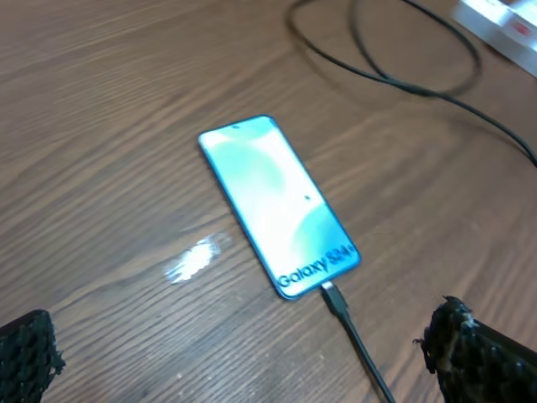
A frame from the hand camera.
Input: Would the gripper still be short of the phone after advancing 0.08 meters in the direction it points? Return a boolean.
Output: True
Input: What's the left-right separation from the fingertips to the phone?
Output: Probably 0.037 meters to the right.
